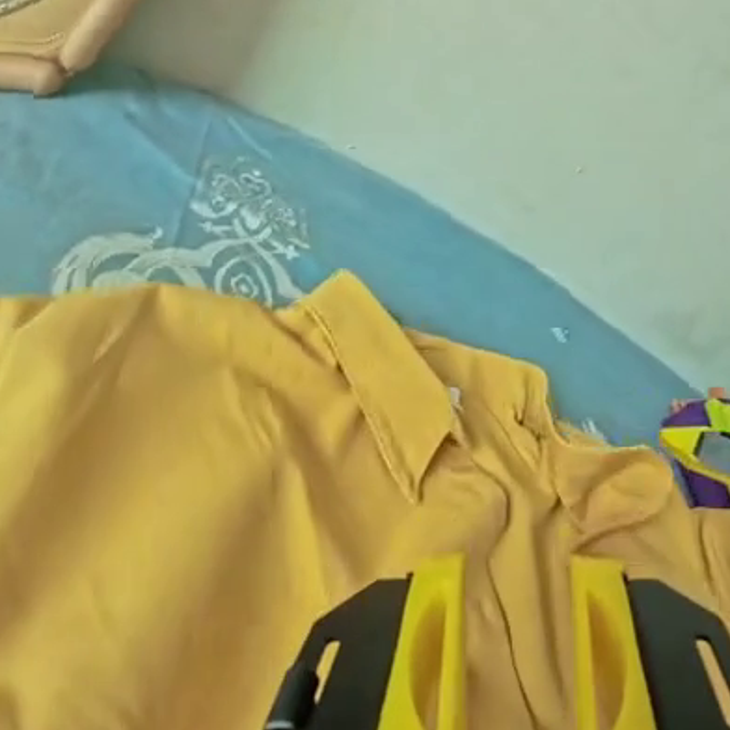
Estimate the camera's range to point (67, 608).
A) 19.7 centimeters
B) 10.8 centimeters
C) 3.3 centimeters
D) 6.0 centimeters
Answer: A
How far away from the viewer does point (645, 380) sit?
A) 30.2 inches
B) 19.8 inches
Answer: A
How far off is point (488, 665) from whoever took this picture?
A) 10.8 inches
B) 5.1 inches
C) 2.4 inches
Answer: A
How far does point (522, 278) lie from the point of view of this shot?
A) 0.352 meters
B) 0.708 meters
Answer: B
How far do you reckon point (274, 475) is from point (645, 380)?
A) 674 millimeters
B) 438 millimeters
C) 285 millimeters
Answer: A
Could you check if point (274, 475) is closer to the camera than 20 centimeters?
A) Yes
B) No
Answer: B
